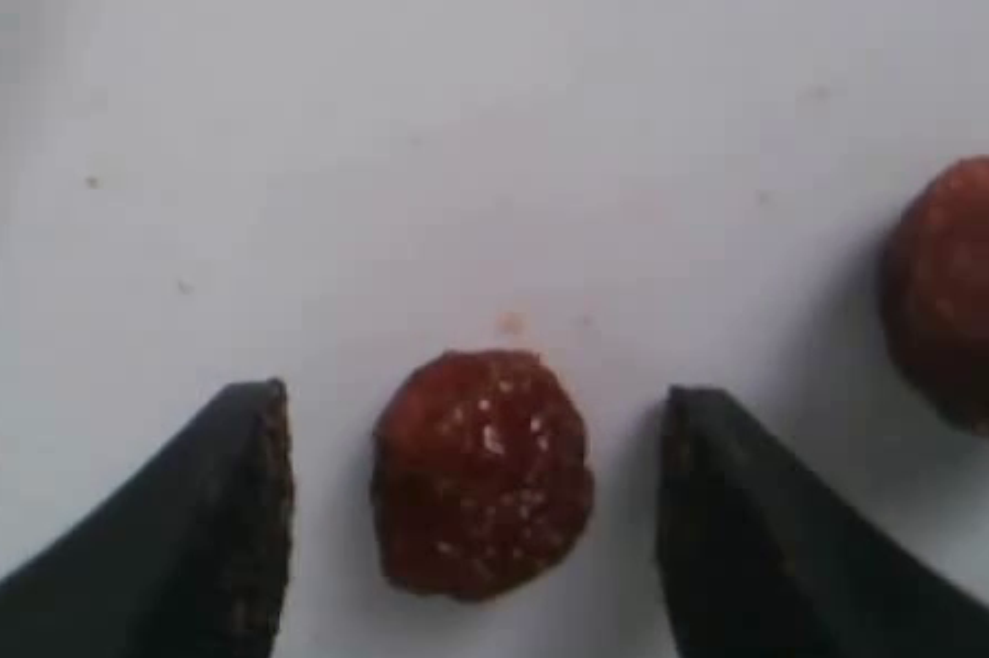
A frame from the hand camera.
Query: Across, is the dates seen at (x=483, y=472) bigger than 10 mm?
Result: yes
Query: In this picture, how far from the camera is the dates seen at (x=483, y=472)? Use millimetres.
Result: 111 mm
